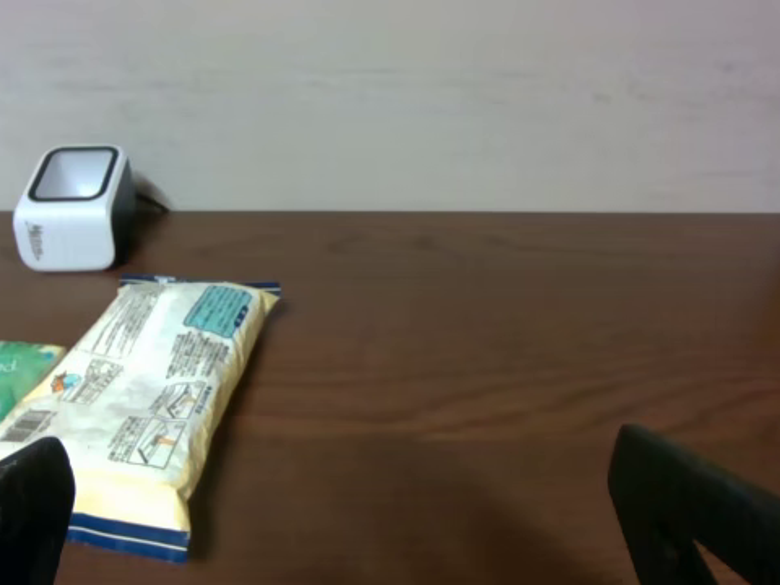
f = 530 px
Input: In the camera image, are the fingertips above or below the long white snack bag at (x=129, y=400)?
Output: Below.
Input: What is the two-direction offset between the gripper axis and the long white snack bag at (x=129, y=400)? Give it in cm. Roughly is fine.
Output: Left 11 cm, then down 11 cm.
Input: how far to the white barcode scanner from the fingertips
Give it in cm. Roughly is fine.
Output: Roughly 45 cm.
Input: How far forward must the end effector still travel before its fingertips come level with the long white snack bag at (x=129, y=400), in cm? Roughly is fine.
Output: Roughly 17 cm.
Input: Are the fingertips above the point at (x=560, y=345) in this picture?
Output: No.
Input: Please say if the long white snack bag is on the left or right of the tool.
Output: Left.
